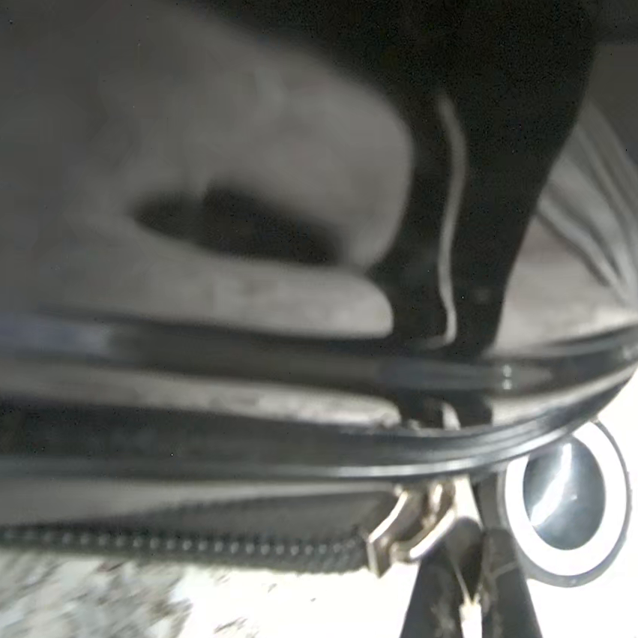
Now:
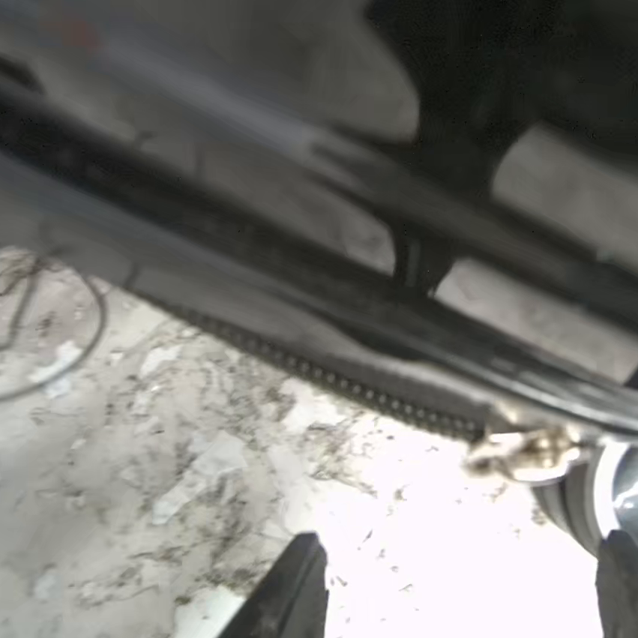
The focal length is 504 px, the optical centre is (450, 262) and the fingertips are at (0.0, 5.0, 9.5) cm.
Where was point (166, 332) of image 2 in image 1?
[4, 588]
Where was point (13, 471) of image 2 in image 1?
out of view
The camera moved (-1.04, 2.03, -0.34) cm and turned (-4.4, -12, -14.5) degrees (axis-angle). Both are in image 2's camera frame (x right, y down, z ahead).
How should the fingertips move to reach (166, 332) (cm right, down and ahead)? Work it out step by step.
Match in image 1: (4, 588)
Lens distortion: small, but non-square pixels can throw off triangulation
Depth by eye: about 17.0 cm
Right of the camera: about -9.6 cm
Down from the camera: about 2.2 cm
From the fingertips = (right, down, depth) - fingertips = (-9.6, 2.2, 17.0) - (0.0, 5.0, 9.5) = (-9.6, -2.8, 7.5) cm
Is that point where the fingertips would close? no
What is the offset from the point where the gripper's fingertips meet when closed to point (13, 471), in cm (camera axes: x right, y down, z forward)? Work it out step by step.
Match in image 1: out of view, so can't triangulate
Depth by eye: about 14.8 cm
Right of the camera: about -12.9 cm
Down from the camera: about 5.8 cm
From the fingertips = (right, down, depth) - fingertips = (-12.9, 5.8, 14.8) - (0.0, 5.0, 9.5) = (-12.9, 0.8, 5.3) cm
Is that point where the fingertips would close? no
